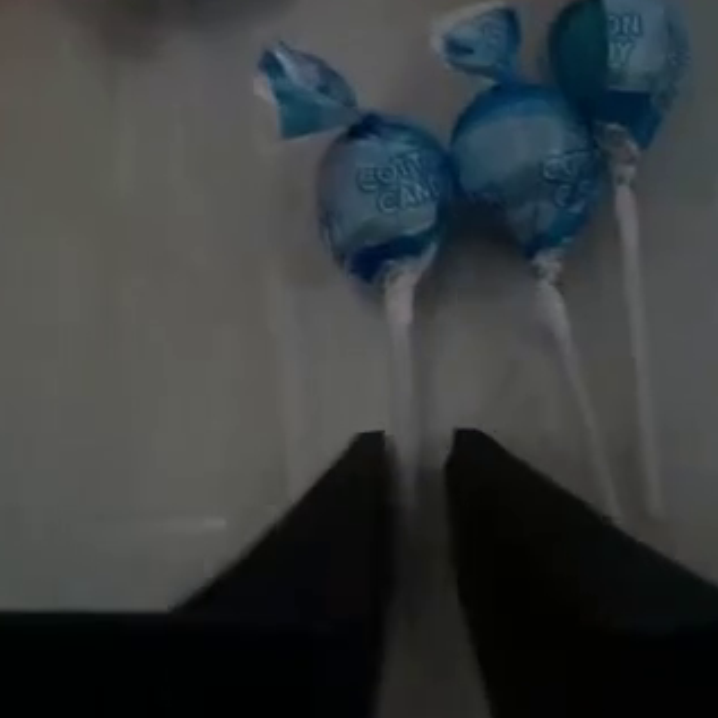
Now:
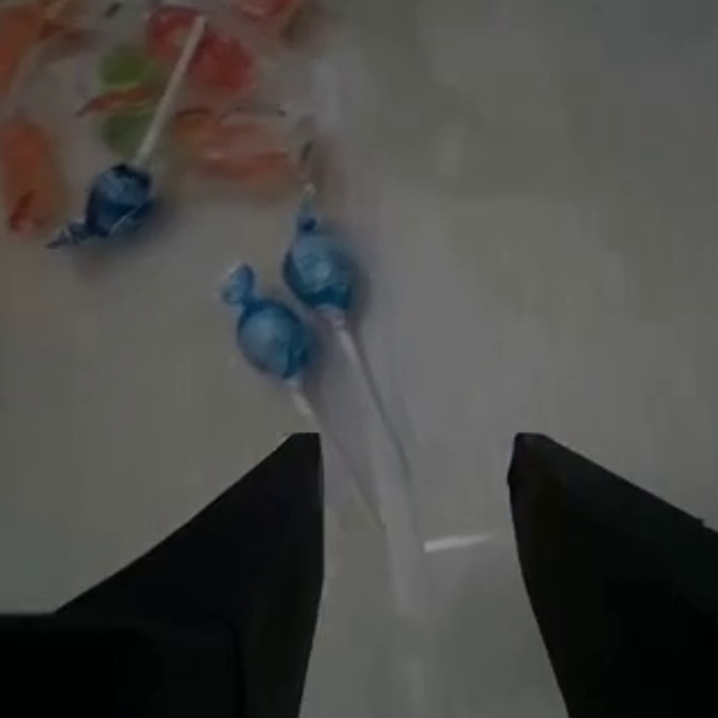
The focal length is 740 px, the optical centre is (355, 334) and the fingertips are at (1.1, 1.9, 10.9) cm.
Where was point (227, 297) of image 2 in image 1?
[457, 55]
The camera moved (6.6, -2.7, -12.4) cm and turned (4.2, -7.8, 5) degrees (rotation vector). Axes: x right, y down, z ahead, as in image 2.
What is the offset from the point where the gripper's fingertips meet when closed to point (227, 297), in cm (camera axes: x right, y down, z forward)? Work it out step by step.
In image 1: (457, 55)
Lens distortion: small
Corrected for the turn = (457, 55) rotated by (-4.2, 7.8, -5) degrees = (535, 97)
Shift in x = 535 - 227 = 308 px
Pixels from centre = 535 - 355 = 180 px
Depth = (focal length · move right - pixels from centre · move ahead) / shift = (740 · 6.6 - 180 · (-12.4)) / 308 = (4884 - (-2232)) / 308 = 7116 / 308 = 23.1 cm
Right of the camera = (x - centre x) · depth / focal length = (227 - 355) · 23.1 / 740 = -4.0 cm
Down from the camera = (y - centre y) · depth / focal length = (297 - 334) · 23.1 / 740 = -1.2 cm
From the fingertips = (right, down, depth) - fingertips = (-4.0, -1.2, 23.1) - (1.1, 1.9, 10.9) = (-5.1, -3.1, 12.2) cm
Would the fingertips close on that exact spot? no
